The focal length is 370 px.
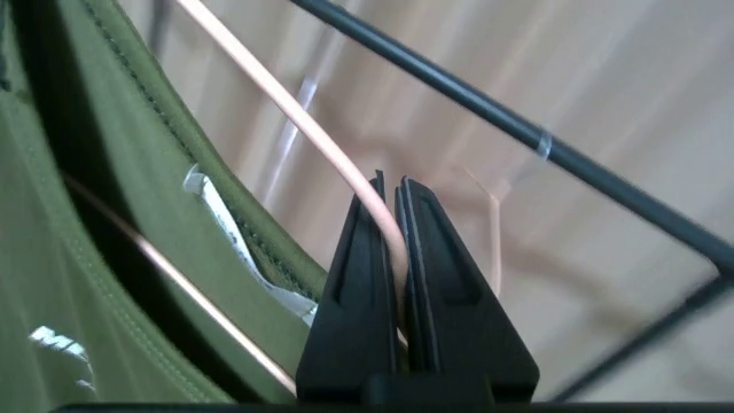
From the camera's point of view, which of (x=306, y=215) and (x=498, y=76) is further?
(x=306, y=215)

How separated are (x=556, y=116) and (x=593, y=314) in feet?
1.143

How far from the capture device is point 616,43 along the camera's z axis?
17.69 inches

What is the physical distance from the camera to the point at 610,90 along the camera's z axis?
473 mm

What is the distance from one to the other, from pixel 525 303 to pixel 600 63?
399mm

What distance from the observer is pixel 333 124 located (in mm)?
655

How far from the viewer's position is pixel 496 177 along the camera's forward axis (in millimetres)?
584

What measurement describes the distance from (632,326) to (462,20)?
22.32 inches

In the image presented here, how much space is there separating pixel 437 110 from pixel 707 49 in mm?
318

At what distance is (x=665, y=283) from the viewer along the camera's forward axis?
56.5 cm

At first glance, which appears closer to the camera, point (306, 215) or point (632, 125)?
point (632, 125)

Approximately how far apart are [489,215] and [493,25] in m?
0.287

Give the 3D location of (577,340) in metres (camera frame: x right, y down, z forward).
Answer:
(0.380, 0.238, 0.662)

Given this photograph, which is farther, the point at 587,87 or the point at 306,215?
the point at 306,215

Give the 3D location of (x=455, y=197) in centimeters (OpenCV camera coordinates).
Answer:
(15.3, -1.6, 63.0)

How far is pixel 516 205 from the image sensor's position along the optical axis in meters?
0.590

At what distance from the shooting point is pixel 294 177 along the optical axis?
76.1 centimetres

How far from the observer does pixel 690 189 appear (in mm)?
487

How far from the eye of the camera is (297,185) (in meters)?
0.769

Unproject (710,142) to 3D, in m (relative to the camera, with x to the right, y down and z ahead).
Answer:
(0.429, -0.080, 0.457)

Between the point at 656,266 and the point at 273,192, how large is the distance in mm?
697
